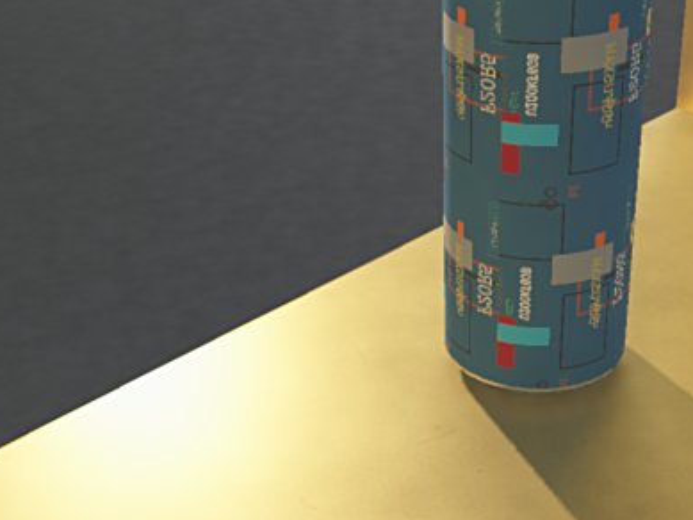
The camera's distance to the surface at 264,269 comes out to 296 cm.
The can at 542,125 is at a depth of 33 cm.
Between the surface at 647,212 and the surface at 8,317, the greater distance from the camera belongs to the surface at 8,317.
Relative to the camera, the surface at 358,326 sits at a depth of 41 cm.
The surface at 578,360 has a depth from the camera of 37 cm.
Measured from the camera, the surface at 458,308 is 37 cm away.
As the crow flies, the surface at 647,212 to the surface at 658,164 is 4 cm.
